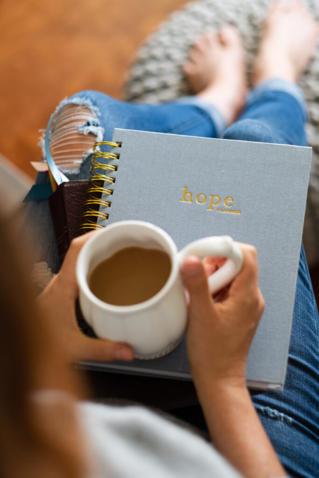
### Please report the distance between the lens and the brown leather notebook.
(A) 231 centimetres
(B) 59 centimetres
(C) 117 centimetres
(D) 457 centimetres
(B)

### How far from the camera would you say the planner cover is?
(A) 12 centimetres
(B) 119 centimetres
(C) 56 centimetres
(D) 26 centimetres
(C)

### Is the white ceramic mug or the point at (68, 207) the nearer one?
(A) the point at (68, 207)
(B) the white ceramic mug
(B)

